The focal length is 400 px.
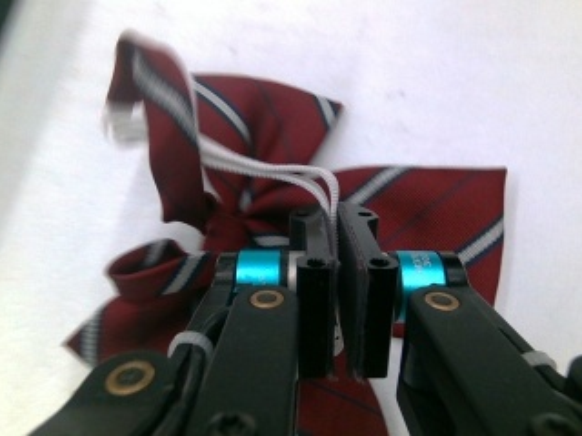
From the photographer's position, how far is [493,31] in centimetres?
15.4

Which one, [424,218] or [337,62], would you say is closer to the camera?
[424,218]

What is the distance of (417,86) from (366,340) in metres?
0.11

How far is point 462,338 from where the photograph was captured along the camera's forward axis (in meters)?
0.06

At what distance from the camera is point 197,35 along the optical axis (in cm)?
17.1

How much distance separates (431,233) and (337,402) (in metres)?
0.07

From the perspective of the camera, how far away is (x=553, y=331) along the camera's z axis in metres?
0.13

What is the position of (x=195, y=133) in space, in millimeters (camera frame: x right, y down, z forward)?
(-24, -21, 100)

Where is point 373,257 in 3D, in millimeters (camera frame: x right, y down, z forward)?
(17, 8, 82)

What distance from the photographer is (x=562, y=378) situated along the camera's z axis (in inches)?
2.32

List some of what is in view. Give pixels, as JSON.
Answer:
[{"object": "bow tie", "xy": [424, 198]}]

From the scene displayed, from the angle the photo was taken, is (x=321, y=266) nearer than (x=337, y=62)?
Yes

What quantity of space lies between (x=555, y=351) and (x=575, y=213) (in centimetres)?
4.8

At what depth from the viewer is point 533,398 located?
0.163 feet

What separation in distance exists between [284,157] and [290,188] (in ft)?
0.08

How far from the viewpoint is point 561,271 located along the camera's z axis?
135mm

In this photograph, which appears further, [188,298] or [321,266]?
[188,298]

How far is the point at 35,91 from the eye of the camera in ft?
0.57
